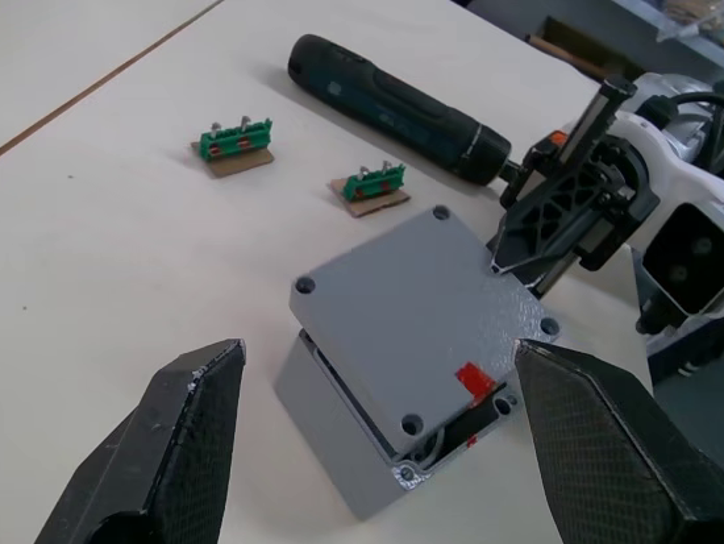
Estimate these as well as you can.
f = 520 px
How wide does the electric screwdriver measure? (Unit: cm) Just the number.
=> 3.5
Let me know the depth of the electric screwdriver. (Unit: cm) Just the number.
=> 35.4
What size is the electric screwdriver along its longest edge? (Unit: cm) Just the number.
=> 16.7
